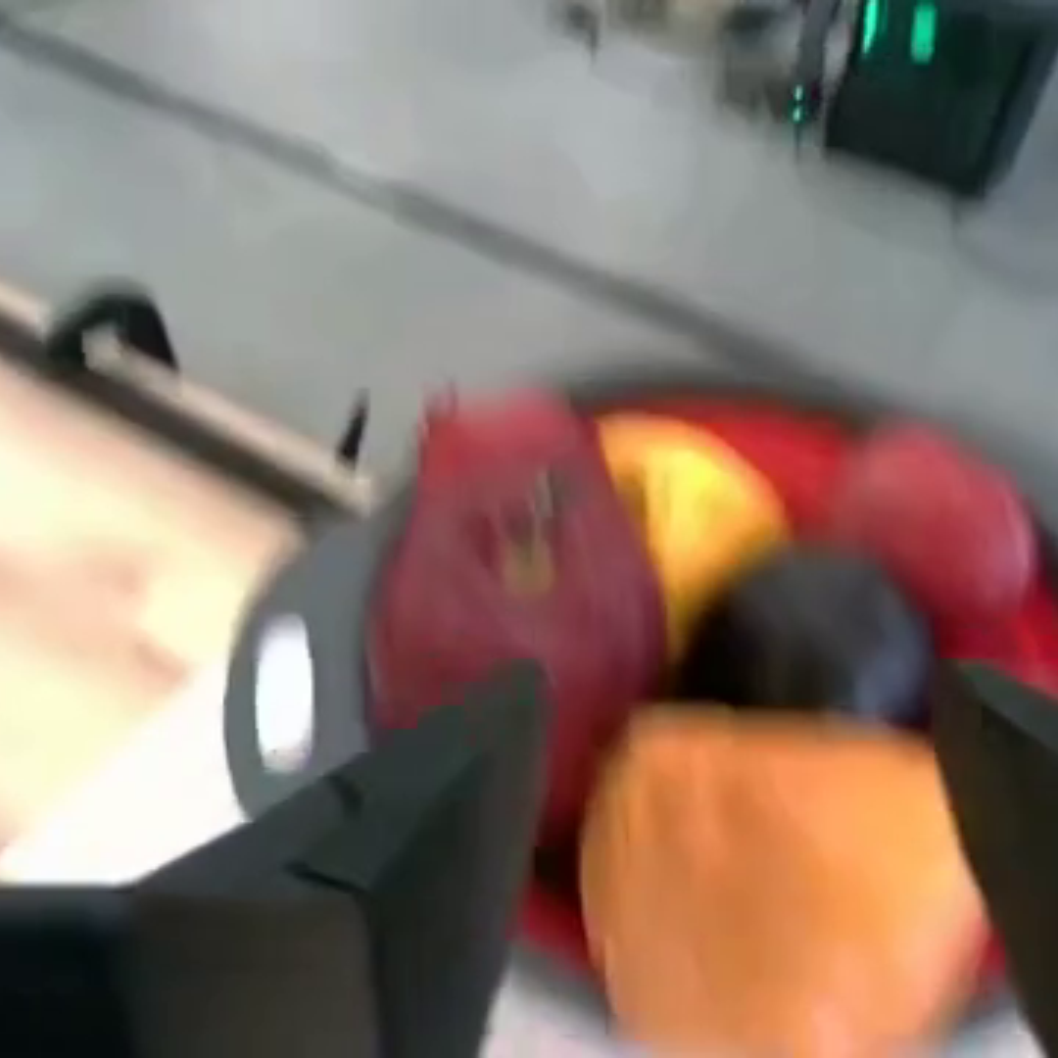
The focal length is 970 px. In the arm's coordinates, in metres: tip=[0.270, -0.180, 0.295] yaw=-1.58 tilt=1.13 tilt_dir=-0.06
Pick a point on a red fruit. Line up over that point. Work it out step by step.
Red fruit: pixel (930, 512)
Spot straight below the gripper: (658, 984)
Error right in the image ≈ 0.066 m
Error up in the image ≈ 0.110 m
Image right, in the arm's axes = (cos(yaw), sin(yaw)) = (cos(-1.58), sin(-1.58)) = (-0.009, -1.000)
Image up, in the arm's axes = (-sin(yaw), cos(yaw)) = (1.000, -0.009)
Move = error right × image right + error up × image up = 0.066 × (-0.009, -1.000) + 0.110 × (1.000, -0.009) = (0.109, -0.067) m
Target = tip + move = (0.270, -0.180) + (0.109, -0.067) = (0.379, -0.247) m
Distance to move = √(0.109² + (-0.067)²) = 0.128 m
Lined up before the move (within 0.02 m)? 0.128 ≥ 0.02, so no
